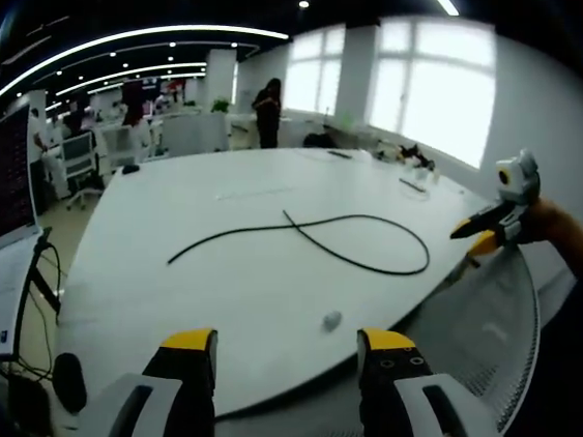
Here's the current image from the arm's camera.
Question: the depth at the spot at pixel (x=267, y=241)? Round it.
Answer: It's 50 centimetres away.

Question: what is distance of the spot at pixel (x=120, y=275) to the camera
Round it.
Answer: 34 centimetres from the camera.

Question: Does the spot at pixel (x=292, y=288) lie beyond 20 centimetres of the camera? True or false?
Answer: True.

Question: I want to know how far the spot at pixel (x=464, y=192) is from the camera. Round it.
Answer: The spot at pixel (x=464, y=192) sits about 131 centimetres away.

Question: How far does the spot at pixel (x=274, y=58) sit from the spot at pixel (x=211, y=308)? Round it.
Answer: 529 centimetres or so.

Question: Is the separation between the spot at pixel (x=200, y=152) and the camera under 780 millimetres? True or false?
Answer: False.

